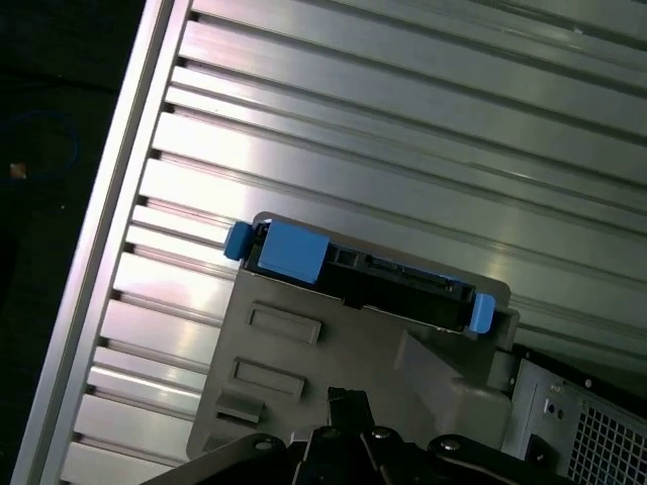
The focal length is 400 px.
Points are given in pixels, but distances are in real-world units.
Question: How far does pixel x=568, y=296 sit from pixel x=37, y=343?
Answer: 131.0cm

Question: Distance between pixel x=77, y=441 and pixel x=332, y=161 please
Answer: 30.9cm

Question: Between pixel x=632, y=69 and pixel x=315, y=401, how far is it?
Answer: 38.5cm

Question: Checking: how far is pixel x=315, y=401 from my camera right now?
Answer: 31.7cm

